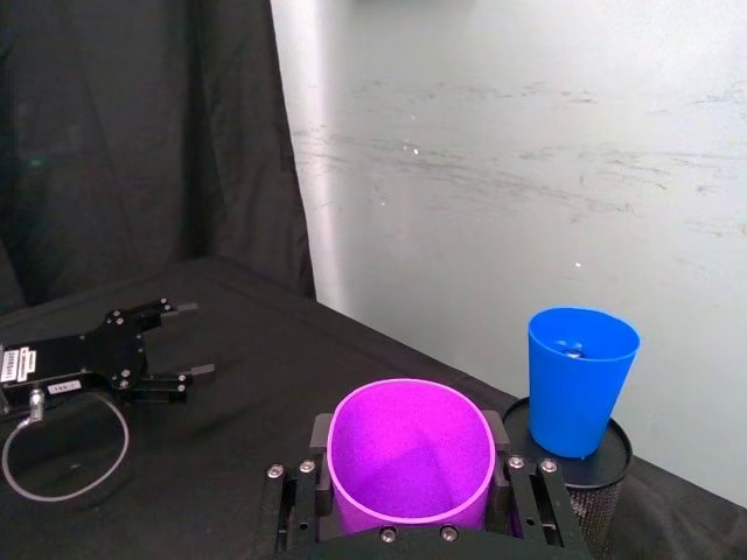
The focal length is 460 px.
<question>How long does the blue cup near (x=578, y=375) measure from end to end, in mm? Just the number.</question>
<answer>97</answer>
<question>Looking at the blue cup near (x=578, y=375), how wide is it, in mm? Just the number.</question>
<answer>53</answer>
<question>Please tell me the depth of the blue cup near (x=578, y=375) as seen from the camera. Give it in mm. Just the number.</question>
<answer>258</answer>
